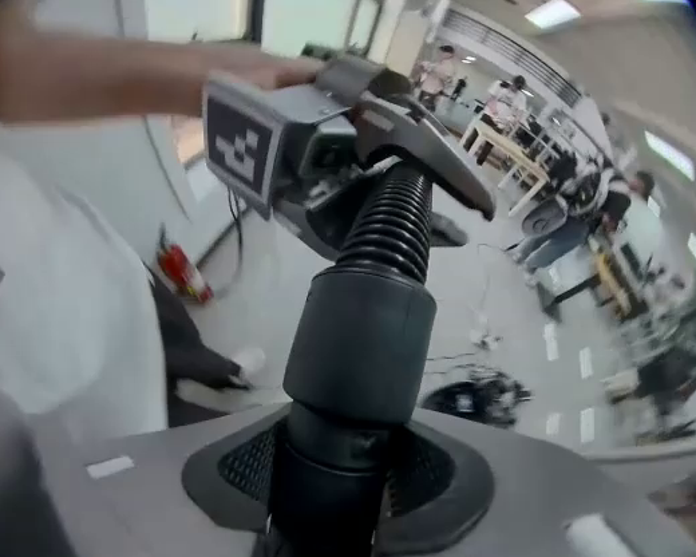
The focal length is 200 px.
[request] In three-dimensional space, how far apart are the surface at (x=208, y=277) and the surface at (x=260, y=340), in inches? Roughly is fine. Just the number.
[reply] 21
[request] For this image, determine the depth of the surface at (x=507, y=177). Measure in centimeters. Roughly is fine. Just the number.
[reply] 259
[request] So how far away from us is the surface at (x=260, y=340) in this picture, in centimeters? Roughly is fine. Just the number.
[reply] 95
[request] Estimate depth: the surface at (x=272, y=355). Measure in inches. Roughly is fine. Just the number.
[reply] 36
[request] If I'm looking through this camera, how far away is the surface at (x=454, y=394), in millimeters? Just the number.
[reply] 913
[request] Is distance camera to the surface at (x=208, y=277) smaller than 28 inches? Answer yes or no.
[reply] no
